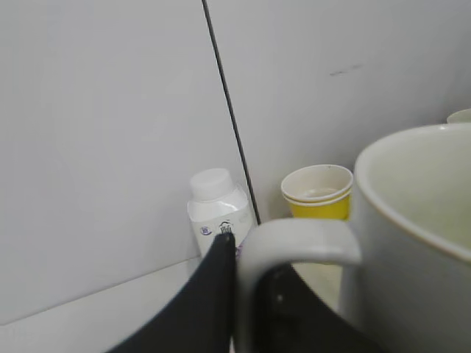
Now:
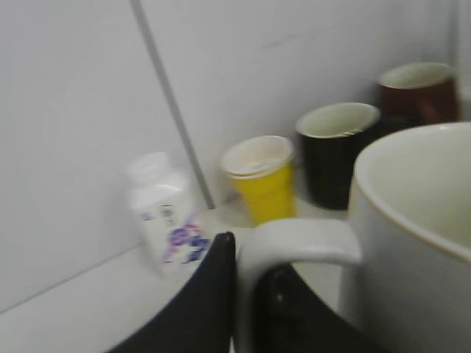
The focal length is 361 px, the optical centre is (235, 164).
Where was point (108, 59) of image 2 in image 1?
[184, 76]
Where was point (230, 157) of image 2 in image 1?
[289, 182]
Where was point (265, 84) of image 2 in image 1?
[329, 113]
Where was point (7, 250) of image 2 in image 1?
[67, 246]
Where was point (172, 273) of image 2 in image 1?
hidden
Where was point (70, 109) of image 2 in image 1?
[143, 120]
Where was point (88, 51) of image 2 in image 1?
[168, 67]
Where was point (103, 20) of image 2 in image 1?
[185, 40]
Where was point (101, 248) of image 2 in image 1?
[151, 256]
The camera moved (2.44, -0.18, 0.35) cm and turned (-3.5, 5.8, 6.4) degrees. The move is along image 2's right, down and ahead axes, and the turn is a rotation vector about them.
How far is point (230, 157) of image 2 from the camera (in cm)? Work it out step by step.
In image 1: (289, 182)
Lens distortion: small
With the camera's turn undone = (289, 182) rotated by (3.5, -5.8, -6.4) degrees = (253, 156)
Parallax in x = 253 − 230 = 23 px
Pixels from centre = 253 − 235 = 18 px
Depth = (focal length × move right − pixels from centre × move ahead) / parallax = (361 × 2.44 − 18 × 0.35) / 23 = (880.84 − 6.3) / 23 = 874.54 / 23 = 38.0 cm
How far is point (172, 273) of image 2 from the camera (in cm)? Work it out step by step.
In image 1: hidden, so can't triangulate
Depth by eye ≈ 35.9 cm
